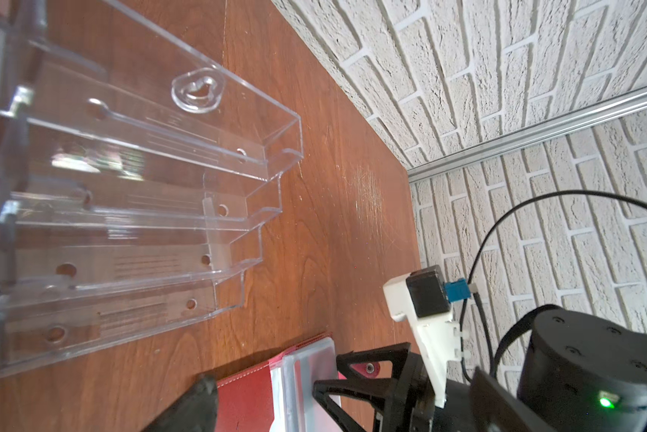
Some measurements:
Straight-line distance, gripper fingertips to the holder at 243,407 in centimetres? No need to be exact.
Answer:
13 cm.
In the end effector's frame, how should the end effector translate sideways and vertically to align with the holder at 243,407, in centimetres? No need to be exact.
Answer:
Left by 7 cm, then down by 10 cm.
